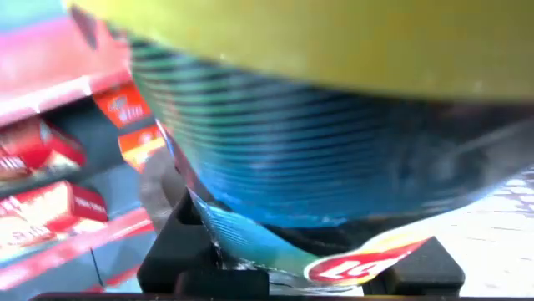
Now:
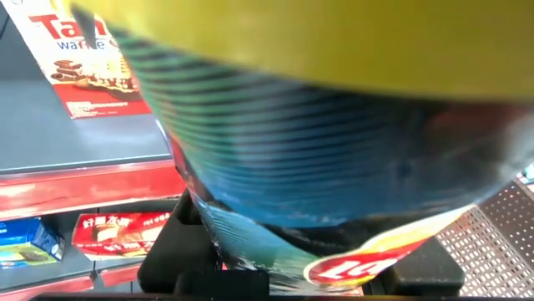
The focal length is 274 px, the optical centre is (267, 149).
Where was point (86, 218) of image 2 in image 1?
out of view
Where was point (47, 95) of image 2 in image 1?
out of view
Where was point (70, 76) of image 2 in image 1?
out of view
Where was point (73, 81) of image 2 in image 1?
out of view
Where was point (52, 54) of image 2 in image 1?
out of view
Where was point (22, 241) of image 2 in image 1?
out of view
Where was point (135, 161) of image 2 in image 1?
out of view
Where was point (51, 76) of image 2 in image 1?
out of view
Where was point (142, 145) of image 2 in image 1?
out of view
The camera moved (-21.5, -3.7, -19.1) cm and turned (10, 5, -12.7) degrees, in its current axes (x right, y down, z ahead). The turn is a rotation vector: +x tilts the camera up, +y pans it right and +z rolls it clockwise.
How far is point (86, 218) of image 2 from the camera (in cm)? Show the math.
Match in image 1: out of view, so can't triangulate
Depth by eye ≈ 50.9 cm
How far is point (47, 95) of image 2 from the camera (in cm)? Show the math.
Match in image 1: out of view, so can't triangulate
Depth by eye ≈ 29.5 cm
